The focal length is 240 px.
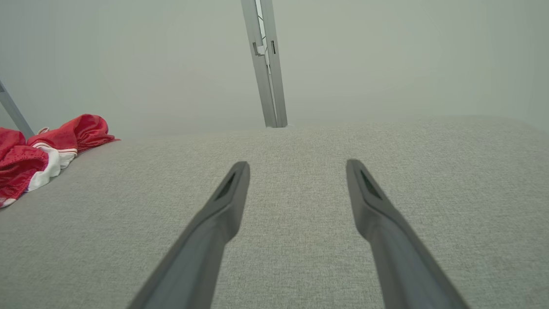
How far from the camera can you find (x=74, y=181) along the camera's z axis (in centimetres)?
40.3

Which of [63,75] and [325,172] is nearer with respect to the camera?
[325,172]

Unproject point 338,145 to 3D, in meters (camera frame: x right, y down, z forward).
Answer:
(0.102, -0.014, 0.381)

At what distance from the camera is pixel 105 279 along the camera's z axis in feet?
0.777

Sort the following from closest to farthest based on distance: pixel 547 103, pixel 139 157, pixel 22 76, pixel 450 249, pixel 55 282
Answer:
1. pixel 450 249
2. pixel 55 282
3. pixel 139 157
4. pixel 547 103
5. pixel 22 76

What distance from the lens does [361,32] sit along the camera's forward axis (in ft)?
2.037

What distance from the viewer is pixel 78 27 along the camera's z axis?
2.408 ft

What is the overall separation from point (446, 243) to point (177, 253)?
0.785 feet

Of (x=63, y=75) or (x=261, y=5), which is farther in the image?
(x=63, y=75)

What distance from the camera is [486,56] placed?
595 millimetres

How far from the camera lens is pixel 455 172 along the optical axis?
0.947ft

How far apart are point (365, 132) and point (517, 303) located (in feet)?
0.949

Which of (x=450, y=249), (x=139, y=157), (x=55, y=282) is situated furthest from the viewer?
(x=139, y=157)

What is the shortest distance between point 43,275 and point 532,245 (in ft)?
1.564

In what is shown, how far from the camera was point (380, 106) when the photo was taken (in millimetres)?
716

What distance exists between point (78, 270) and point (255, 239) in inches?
7.28

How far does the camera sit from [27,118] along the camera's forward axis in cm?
95.5

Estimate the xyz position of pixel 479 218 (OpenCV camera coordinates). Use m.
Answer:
(0.205, 0.064, 0.226)

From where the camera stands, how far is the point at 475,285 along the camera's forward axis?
0.178m

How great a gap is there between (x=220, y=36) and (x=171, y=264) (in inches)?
28.85

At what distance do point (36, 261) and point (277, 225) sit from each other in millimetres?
271

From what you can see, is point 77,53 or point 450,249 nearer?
point 450,249

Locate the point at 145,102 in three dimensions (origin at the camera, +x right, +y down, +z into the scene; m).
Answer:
(-0.438, -0.178, 0.834)
